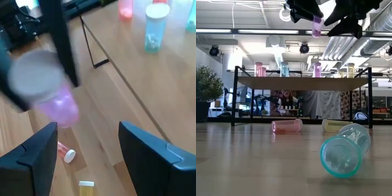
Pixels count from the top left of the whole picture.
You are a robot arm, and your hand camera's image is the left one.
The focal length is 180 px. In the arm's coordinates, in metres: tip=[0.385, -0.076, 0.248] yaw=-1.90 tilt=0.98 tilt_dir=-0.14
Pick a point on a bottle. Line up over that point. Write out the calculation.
Bottle: pixel (52, 101)
Spot straight below the gripper: (120, 185)
Offset right in the picture ≈ -0.018 m
Offset up in the picture ≈ 0.009 m
Picture right, in the arm's axes = (cos(yaw), sin(yaw)) = (cos(-1.90), sin(-1.90)) = (-0.323, -0.946)
Picture up, in the arm's axes = (-sin(yaw), cos(yaw)) = (0.946, -0.323)
Move = offset right × picture right + offset up × picture up = -0.018 × (-0.323, -0.946) + 0.009 × (0.946, -0.323) = (0.014, 0.014) m
Goal = tip + move = (0.385, -0.076) + (0.014, 0.014) = (0.399, -0.062) m
Distance to move = √(0.014² + 0.014²) = 0.01980 m
Already lined up (within 0.02 m)? 0.01980 < 0.02, so yes
